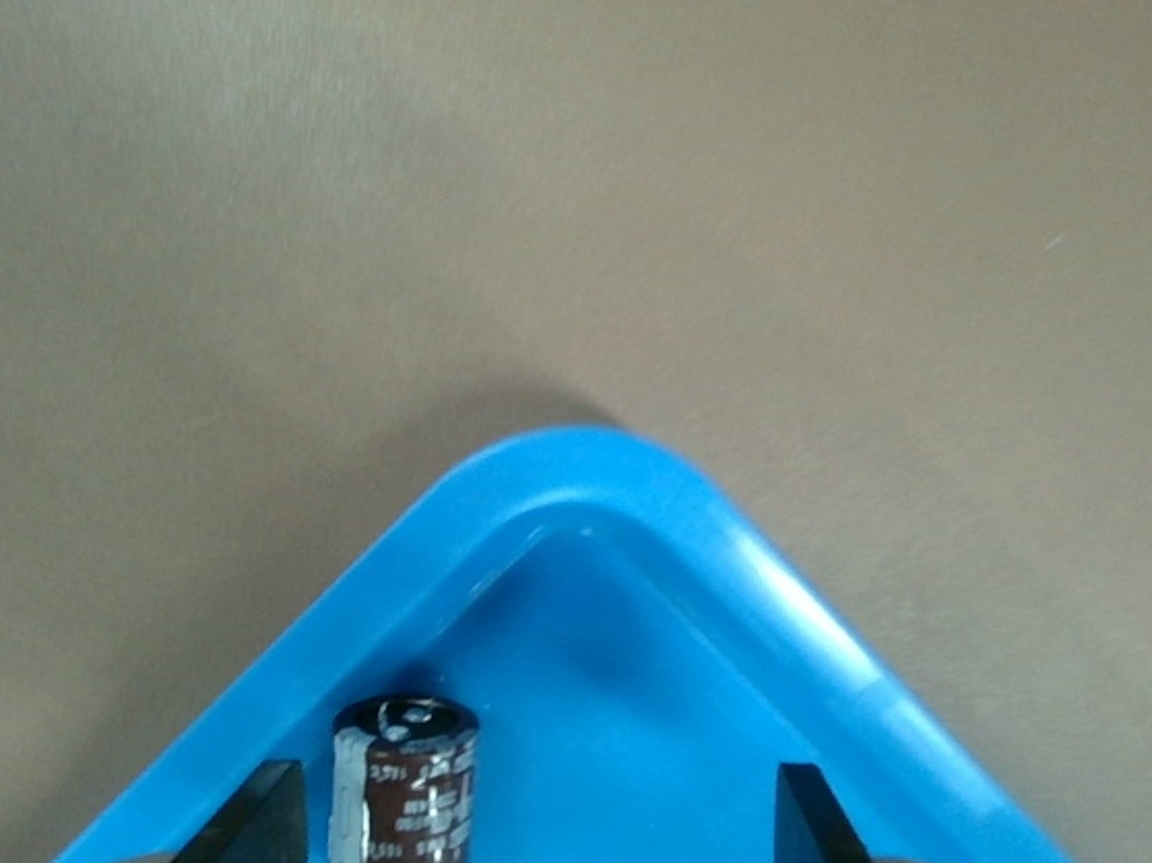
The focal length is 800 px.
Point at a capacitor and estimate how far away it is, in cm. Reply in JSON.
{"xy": [403, 773], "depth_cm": 14.7}
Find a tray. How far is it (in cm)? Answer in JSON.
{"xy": [572, 587], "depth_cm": 17.6}
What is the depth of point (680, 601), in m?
0.176
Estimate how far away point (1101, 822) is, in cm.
19.3
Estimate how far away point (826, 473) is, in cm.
17.7
